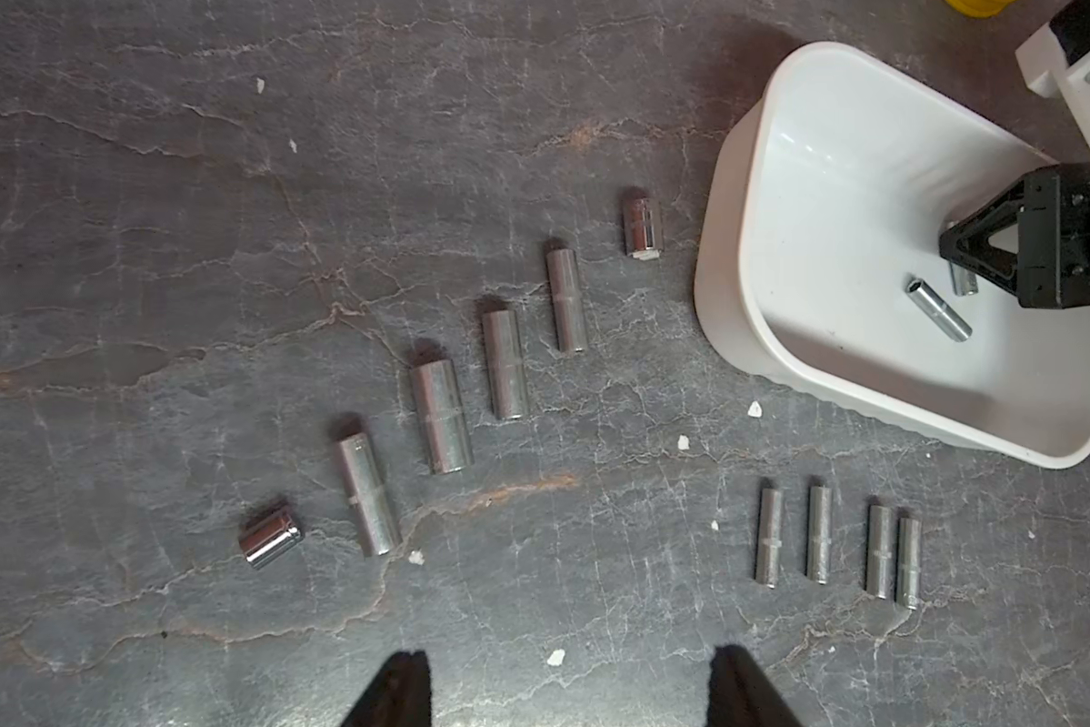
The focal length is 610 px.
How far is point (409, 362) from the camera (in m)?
0.284
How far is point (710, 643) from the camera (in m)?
0.313
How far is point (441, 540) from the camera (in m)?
0.278
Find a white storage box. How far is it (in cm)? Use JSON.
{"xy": [815, 187], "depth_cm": 37.1}
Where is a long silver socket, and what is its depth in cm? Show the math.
Position in the image: (938, 306)
Opposite edges: (909, 282), (968, 339)
Size in the image = √((968 − 909)² + (339 − 282)²) = 82 px
Physical size ≈ 5.4 cm
Distance from the camera = focal length × physical size / size in the image = 610 × 5.4 / 82 = 40.2 cm
